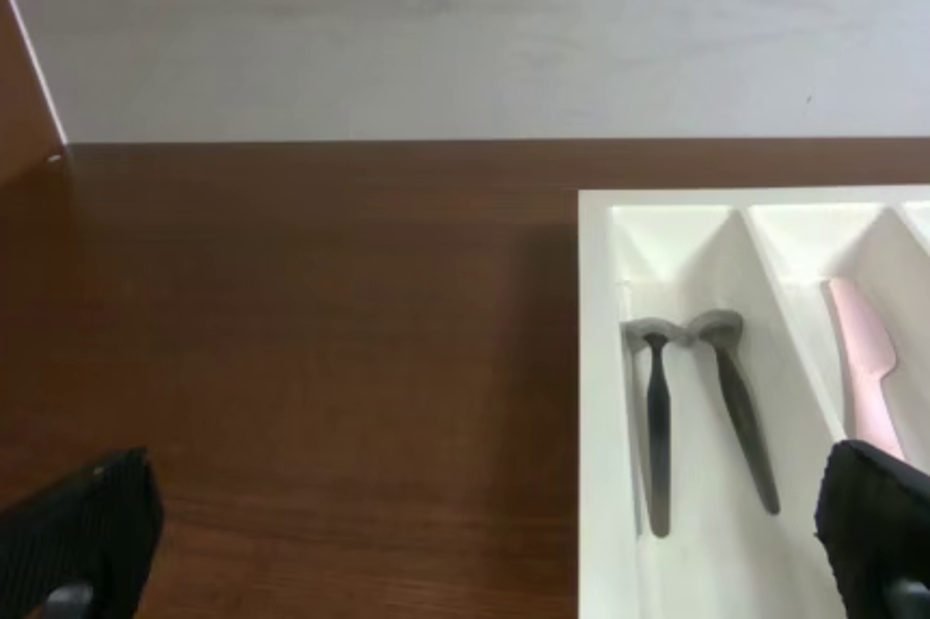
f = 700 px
<question>To get my fingers lined up with the pale pink utensil, which way and how far do I move sideways?</question>
<answer>18.8 cm right</answer>
<question>Quick check: fingertips to the pale pink utensil, along the approach axis, how far?</question>
<answer>About 22.0 cm</answer>
